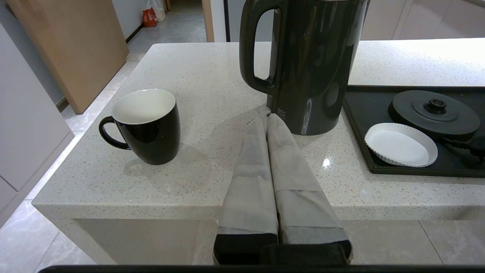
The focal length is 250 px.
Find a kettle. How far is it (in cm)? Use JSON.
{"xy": [317, 25], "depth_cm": 31.7}
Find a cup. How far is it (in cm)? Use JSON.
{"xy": [157, 132], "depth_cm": 32.4}
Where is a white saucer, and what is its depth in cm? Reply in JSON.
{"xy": [401, 145], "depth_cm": 40.9}
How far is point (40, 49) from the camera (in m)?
1.492
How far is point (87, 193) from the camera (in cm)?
35.7
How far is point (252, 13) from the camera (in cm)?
31.6
